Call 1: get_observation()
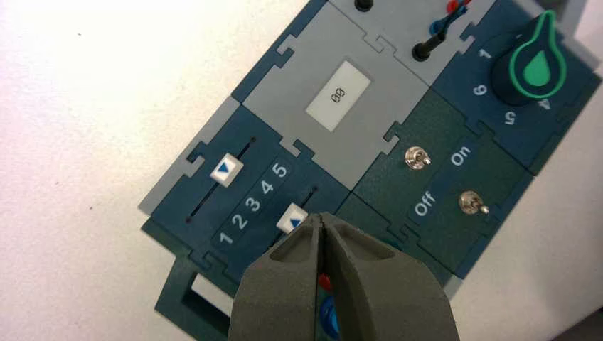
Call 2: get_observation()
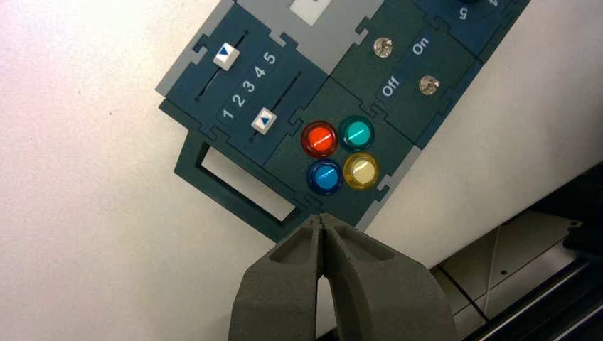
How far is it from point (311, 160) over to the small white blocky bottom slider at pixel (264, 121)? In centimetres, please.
5.2 cm.
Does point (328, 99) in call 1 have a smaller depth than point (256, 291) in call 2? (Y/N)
N.
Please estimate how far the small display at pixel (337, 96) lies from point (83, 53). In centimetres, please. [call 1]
24.5 cm.
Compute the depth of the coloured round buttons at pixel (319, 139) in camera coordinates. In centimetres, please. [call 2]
26.3 cm.
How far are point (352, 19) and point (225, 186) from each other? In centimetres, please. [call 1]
15.2 cm.
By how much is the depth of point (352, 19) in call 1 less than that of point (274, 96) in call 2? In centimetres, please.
4.0 cm.
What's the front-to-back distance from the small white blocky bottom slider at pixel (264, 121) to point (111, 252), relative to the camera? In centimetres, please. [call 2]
8.4 cm.
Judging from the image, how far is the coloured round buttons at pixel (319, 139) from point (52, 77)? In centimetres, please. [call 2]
29.4 cm.
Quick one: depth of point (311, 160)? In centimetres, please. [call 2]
27.2 cm.
